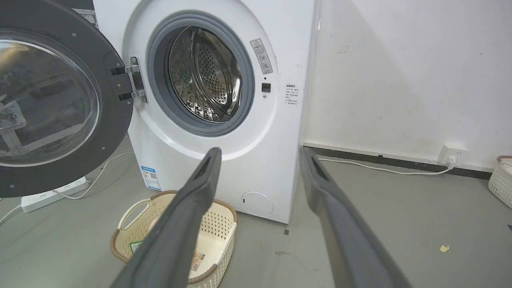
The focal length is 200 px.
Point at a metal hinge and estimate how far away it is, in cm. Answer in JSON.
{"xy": [132, 70], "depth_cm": 58.0}
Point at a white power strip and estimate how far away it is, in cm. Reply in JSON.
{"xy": [43, 199], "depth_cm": 76.3}
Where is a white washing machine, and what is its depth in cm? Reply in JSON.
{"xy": [201, 77], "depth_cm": 81.5}
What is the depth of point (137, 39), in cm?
54.9
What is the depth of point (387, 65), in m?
0.819
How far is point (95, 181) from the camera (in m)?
0.900
